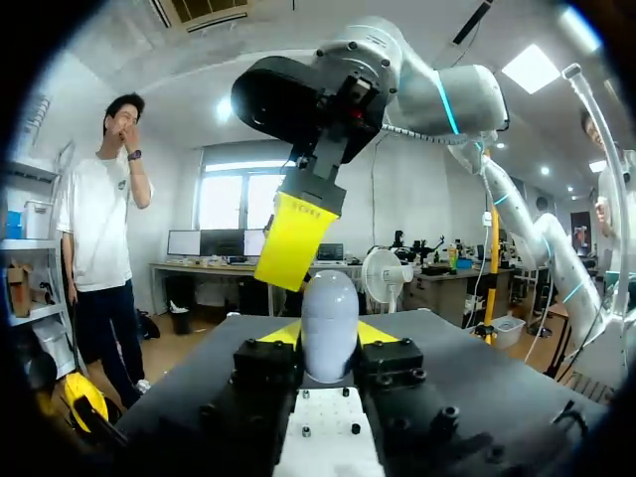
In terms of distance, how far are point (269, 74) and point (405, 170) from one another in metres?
3.118

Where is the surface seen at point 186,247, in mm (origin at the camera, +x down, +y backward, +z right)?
(63, -2308, -1862)

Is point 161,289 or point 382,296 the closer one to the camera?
point 382,296

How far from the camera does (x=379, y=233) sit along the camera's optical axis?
2.786 metres

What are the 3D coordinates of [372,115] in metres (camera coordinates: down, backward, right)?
(-0.075, -0.105, 0.026)

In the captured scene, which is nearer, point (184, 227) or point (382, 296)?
point (382, 296)

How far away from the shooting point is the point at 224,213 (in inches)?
112.49

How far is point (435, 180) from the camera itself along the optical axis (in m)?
2.791

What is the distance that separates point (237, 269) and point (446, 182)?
3.133 metres

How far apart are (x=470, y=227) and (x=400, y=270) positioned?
8.286 feet

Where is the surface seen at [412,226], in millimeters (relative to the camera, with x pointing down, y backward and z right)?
(-241, -2774, 1203)

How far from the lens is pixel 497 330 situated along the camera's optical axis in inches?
27.62

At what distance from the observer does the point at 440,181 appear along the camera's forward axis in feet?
9.150

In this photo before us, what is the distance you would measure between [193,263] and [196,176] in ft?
5.020

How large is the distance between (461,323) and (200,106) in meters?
3.472

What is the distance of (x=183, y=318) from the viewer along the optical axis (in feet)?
5.535

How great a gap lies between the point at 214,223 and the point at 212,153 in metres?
1.136

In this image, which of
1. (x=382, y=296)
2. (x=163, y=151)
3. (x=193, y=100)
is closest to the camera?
(x=382, y=296)

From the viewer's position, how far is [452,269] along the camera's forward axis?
1.490 m

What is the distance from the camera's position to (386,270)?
116.8 centimetres

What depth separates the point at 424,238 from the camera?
108.64 inches

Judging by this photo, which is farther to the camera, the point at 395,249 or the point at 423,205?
the point at 423,205

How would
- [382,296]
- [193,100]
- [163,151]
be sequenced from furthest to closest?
[163,151], [193,100], [382,296]
